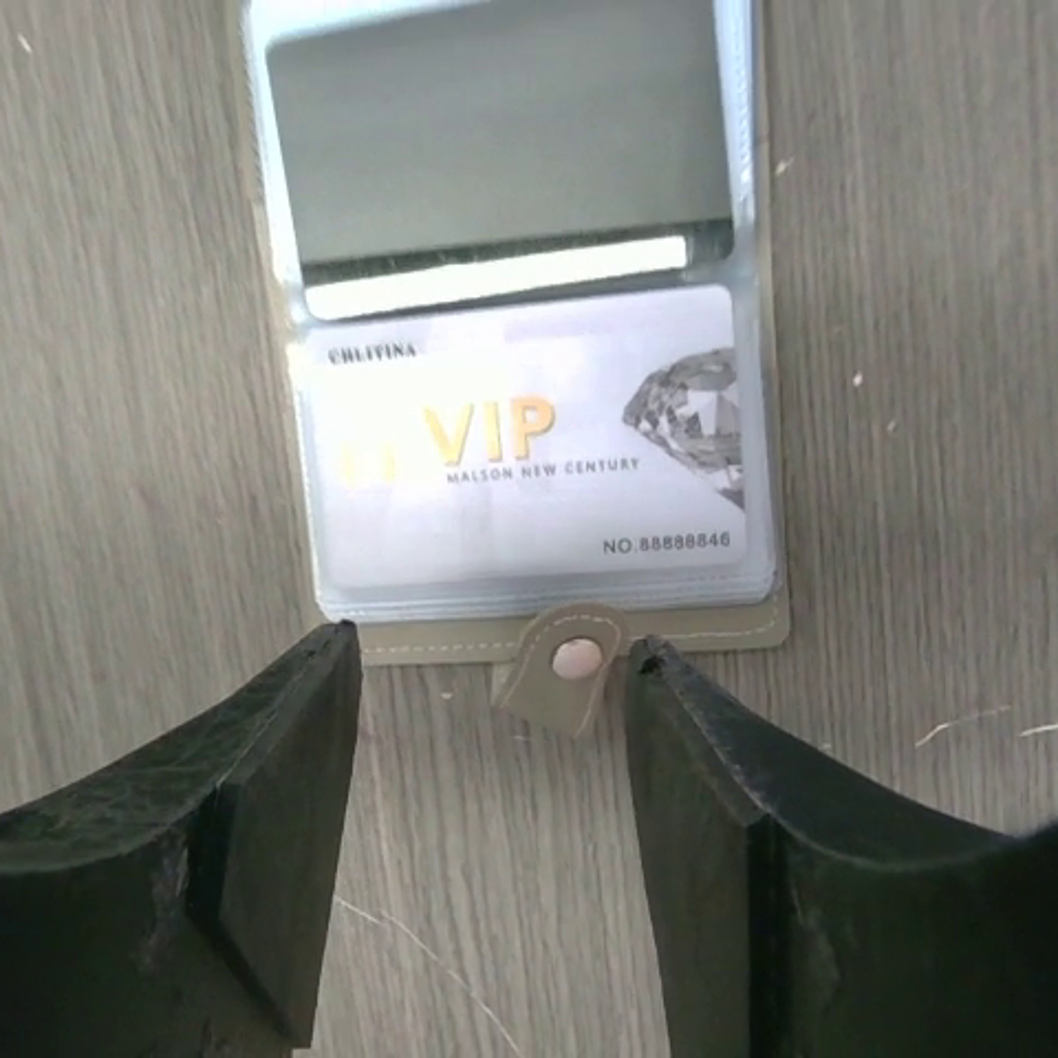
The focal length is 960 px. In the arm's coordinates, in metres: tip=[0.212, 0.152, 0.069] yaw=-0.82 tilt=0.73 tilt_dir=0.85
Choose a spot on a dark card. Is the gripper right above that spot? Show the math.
Dark card: pixel (497, 131)
Where the gripper would land: (511, 597)
Error right in the image: about -0.002 m
Error up in the image: about 0.090 m
Image right, in the arm's axes = (cos(yaw), sin(yaw)) = (cos(-0.82), sin(-0.82)) = (0.682, -0.731)
Image up, in the arm's axes = (-sin(yaw), cos(yaw)) = (0.731, 0.682)
Move = error right * image right + error up * image up = -0.002 * (0.682, -0.731) + 0.090 * (0.731, 0.682) = (0.064, 0.063) m
Target = tip + move = (0.212, 0.152) + (0.064, 0.063) = (0.276, 0.215) m
Length of the move = sqrt(0.064^2 + 0.063^2) = 0.090 m
Lined up (within 0.02 m)? 0.090 >= 0.02, so no
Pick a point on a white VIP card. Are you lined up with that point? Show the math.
White VIP card: pixel (534, 452)
Where the gripper would land: (511, 597)
Error right in the image: about 0.005 m
Error up in the image: about 0.028 m
Image right, in the arm's axes = (cos(yaw), sin(yaw)) = (cos(-0.82), sin(-0.82)) = (0.682, -0.731)
Image up, in the arm's axes = (-sin(yaw), cos(yaw)) = (0.731, 0.682)
Move = error right * image right + error up * image up = 0.005 * (0.682, -0.731) + 0.028 * (0.731, 0.682) = (0.024, 0.015) m
Target = tip + move = (0.212, 0.152) + (0.024, 0.015) = (0.236, 0.167) m
Length of the move = sqrt(0.024^2 + 0.015^2) = 0.028 m
Lined up (within 0.02 m)? 0.028 >= 0.02, so no
